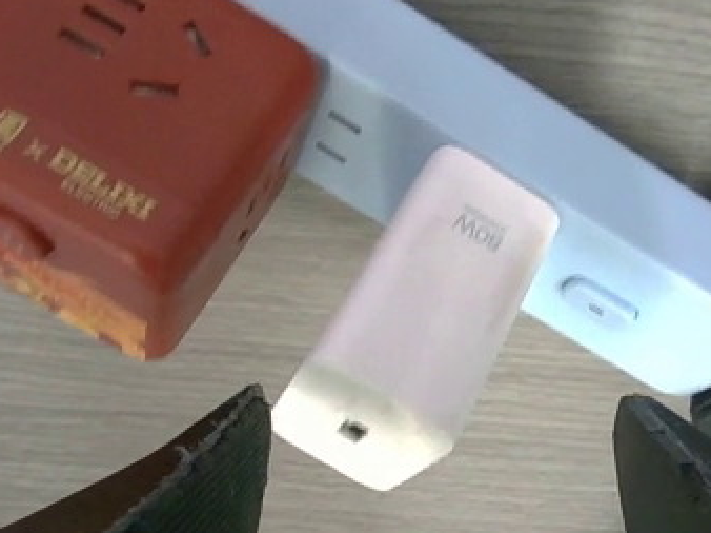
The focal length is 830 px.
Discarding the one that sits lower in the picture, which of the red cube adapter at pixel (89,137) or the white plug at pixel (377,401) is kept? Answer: The red cube adapter
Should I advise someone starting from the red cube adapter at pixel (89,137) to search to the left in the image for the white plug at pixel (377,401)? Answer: No
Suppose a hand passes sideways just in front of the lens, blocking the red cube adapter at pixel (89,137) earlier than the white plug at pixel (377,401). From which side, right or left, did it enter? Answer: Left
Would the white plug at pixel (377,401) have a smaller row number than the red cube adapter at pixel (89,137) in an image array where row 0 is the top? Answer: No
